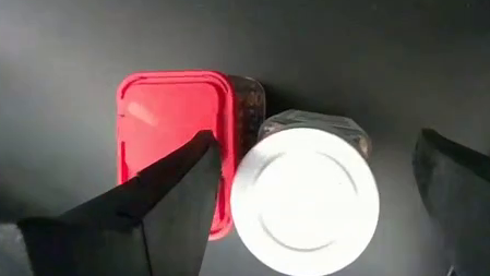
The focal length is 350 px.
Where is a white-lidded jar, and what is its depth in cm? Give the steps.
Location: (306, 199)
Endpoints: (231, 193), (378, 193)
Span in pixels = 378 - 231 = 147 px
Physical span ≈ 4.4 cm
Depth = focal length * physical span / span in pixels = 350 * 4.4 / 147 = 10.5 cm
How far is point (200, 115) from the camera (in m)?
0.134
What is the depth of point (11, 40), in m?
0.234
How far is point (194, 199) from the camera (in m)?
0.080
